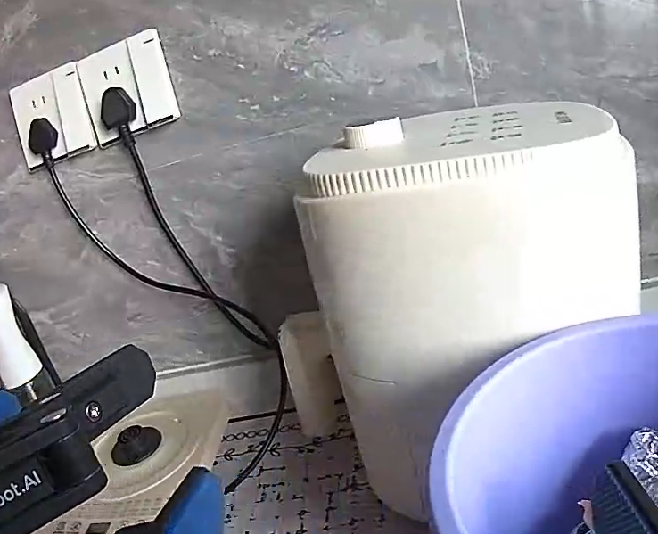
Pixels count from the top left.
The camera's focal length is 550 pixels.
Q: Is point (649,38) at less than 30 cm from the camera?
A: No.
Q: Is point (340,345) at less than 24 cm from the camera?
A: No.
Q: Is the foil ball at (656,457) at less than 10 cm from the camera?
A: No.
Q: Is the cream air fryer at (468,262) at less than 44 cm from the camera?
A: Yes.
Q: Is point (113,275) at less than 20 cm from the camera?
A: No.
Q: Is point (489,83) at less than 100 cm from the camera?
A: Yes.
